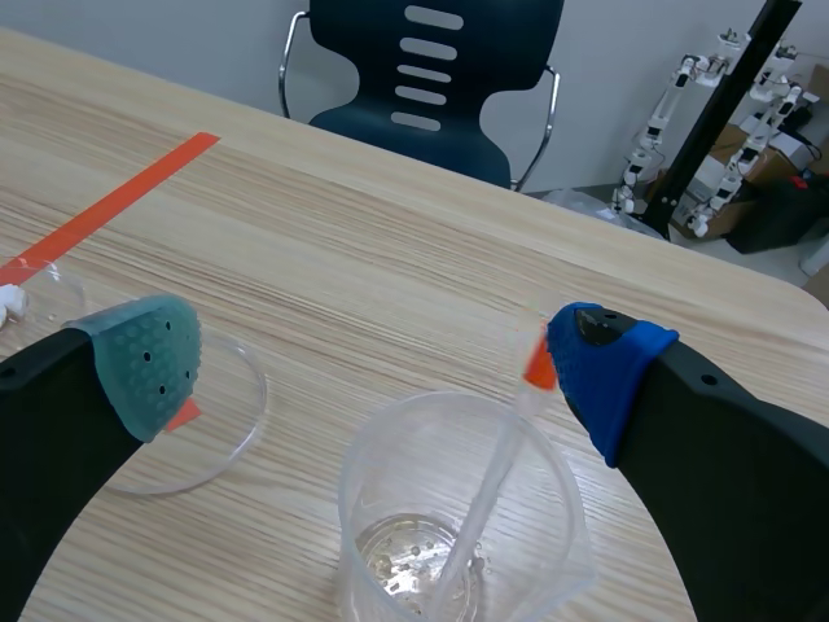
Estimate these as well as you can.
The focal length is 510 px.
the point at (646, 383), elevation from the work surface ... 0.17 m
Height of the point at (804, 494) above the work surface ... 0.19 m
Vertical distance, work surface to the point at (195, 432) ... 0.00 m
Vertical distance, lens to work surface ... 0.24 m
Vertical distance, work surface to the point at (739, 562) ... 0.17 m
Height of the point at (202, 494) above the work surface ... 0.00 m
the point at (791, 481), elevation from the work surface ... 0.19 m
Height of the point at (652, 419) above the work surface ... 0.17 m
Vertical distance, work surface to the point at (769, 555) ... 0.18 m
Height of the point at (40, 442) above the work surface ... 0.16 m
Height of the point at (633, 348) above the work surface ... 0.18 m
